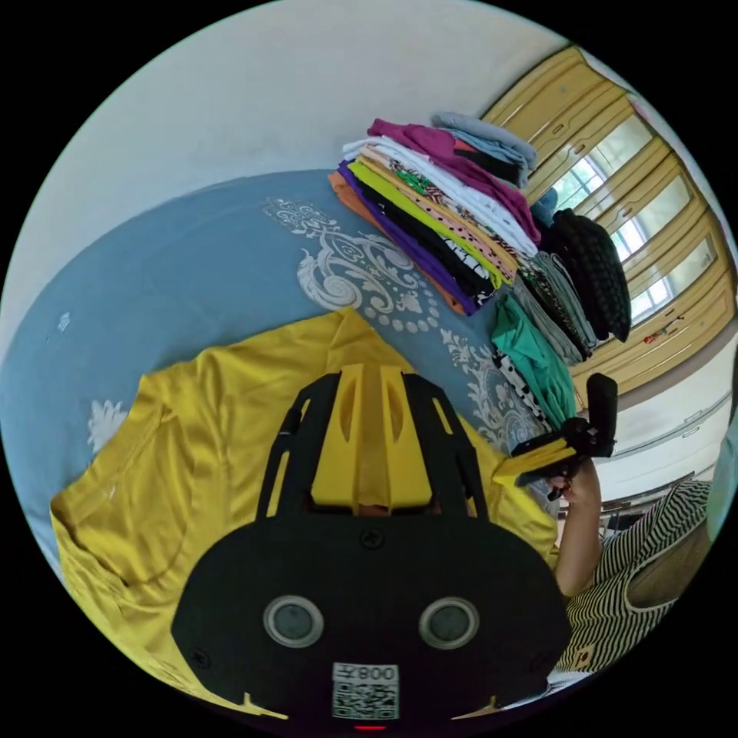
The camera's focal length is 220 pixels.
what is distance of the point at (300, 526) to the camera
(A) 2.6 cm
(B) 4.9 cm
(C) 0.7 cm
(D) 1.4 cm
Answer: B
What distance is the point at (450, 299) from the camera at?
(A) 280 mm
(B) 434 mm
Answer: B
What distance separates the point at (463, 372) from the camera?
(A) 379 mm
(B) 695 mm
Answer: A
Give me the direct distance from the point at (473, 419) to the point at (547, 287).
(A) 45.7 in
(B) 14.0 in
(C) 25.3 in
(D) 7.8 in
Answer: C
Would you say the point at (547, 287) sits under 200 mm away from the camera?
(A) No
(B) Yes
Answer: A
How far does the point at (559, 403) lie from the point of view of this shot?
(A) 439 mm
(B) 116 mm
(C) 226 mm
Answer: A
